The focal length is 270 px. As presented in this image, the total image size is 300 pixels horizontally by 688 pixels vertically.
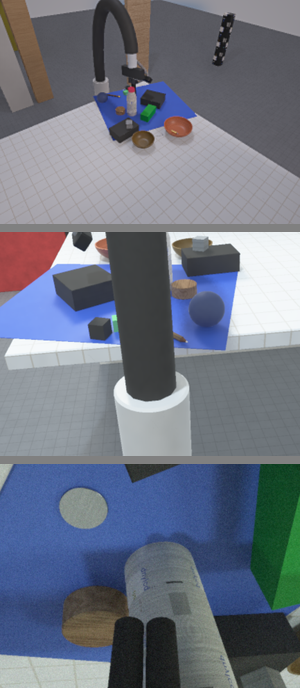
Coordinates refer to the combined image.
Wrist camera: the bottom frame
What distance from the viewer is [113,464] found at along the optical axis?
12.0 cm

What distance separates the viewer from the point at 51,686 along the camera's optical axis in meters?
0.30

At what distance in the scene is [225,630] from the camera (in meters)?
0.22

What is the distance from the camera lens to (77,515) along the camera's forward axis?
13.5cm

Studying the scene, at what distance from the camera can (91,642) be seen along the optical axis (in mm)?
191

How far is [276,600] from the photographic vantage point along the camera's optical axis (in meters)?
0.16

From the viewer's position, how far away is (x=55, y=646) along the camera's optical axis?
23.1 centimetres

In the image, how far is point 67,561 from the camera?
6.27 inches

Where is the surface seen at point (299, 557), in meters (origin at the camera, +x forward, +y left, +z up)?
(0.131, -0.072, 0.009)

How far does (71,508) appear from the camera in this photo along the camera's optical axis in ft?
0.43

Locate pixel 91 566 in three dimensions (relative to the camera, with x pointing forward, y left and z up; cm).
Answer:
(16.5, 3.6, 0.6)

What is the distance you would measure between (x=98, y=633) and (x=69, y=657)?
8.9cm

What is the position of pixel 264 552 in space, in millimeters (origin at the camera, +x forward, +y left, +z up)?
(154, -65, 13)
